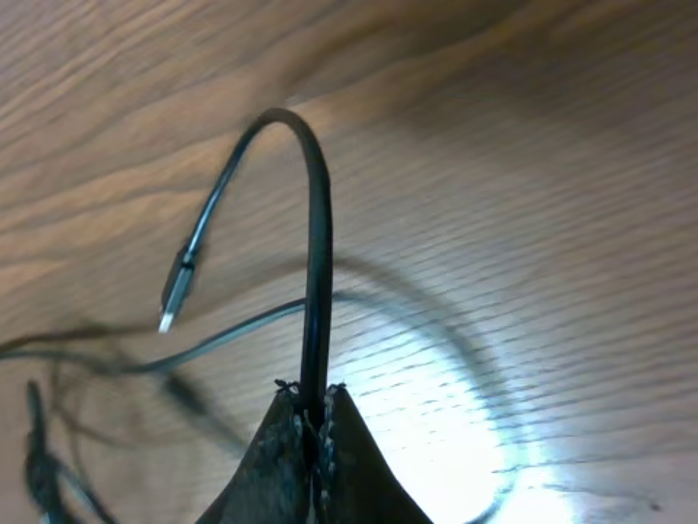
1. I need the actual distance from the point at <548, 376> to the point at <679, 200>, not the on-screen one.
about 0.079 m
2. Tell me the distance from the viewpoint to the point at <505, 90>.
about 0.182 m
3. Checking: how far is the point at <368, 287> from my camera right now?
about 0.205 m
4. Straight-line distance, the point at <505, 90> to the point at <655, 80>?
about 0.048 m
5. Estimate the camera's range to the point at <679, 200>.
about 0.177 m
6. Of the point at <553, 444> and the point at <655, 80>, which has the smaller depth?
the point at <655, 80>
7. What's the distance to the point at <660, 133> from the camera position?
about 0.175 m
